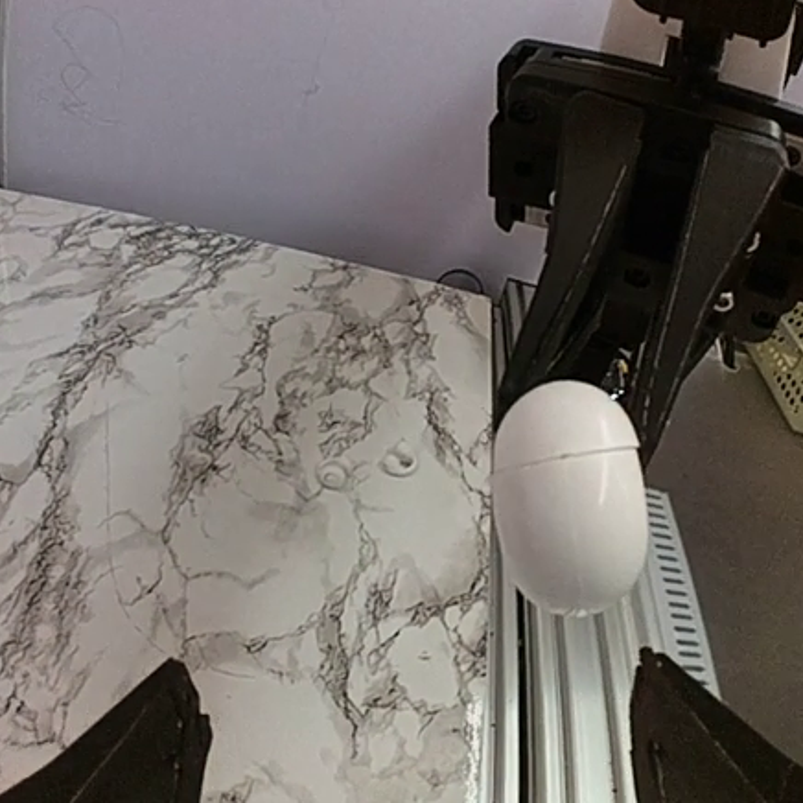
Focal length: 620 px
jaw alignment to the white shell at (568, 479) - Right 0.9 inches, up 1.4 inches.
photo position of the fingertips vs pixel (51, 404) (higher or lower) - Lower.
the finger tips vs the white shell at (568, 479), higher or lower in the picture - Lower.
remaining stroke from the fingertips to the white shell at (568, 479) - 0.5 inches.
